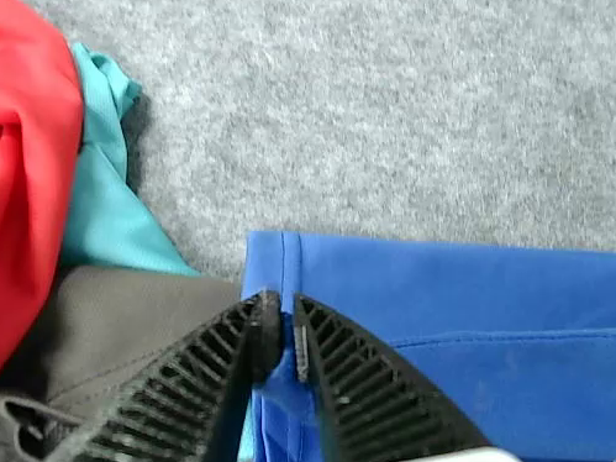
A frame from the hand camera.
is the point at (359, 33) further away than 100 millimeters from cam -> Yes.
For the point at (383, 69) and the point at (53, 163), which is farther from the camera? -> The point at (383, 69).
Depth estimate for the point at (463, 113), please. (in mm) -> Roughly 229 millimeters.
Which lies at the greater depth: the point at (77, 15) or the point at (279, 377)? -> The point at (77, 15).
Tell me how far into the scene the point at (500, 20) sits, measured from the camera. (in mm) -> Roughly 237 millimeters.
